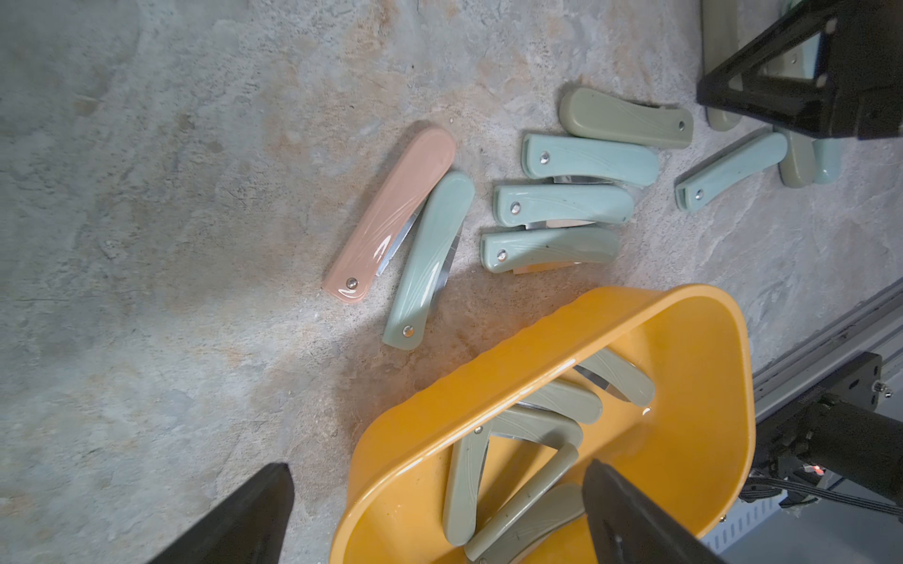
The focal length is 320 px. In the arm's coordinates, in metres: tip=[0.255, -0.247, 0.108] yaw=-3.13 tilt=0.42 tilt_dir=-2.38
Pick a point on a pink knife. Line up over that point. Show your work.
Pink knife: pixel (390, 215)
Where the gripper would land: (389, 356)
Error right in the picture: about 0.000 m
Error up in the picture: about 0.074 m
Picture right, in the arm's axes = (cos(yaw), sin(yaw)) = (cos(-3.13), sin(-3.13)) = (-1.000, -0.012)
Picture up, in the arm's axes = (-sin(yaw), cos(yaw)) = (0.012, -1.000)
Move = error right * picture right + error up * picture up = 0.000 * (-1.000, -0.012) + 0.074 * (0.012, -1.000) = (0.001, -0.074) m
Target = tip + move = (0.255, -0.247) + (0.001, -0.074) = (0.256, -0.321) m
Distance to move = sqrt(0.001^2 + (-0.074)^2) = 0.074 m
Lined up before moving (within 0.02 m)? 0.074 >= 0.02, so no
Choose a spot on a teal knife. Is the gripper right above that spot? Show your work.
Teal knife: pixel (429, 260)
Where the gripper would land: (389, 356)
Error right in the picture: about 0.022 m
Error up in the picture: about 0.053 m
Picture right, in the arm's axes = (cos(yaw), sin(yaw)) = (cos(-3.13), sin(-3.13)) = (-1.000, -0.012)
Picture up, in the arm's axes = (-sin(yaw), cos(yaw)) = (0.012, -1.000)
Move = error right * picture right + error up * picture up = 0.022 * (-1.000, -0.012) + 0.053 * (0.012, -1.000) = (-0.021, -0.053) m
Target = tip + move = (0.255, -0.247) + (-0.021, -0.053) = (0.234, -0.300) m
Distance to move = sqrt((-0.021)^2 + (-0.053)^2) = 0.057 m
Lined up (within 0.02 m)? 0.057 >= 0.02, so no
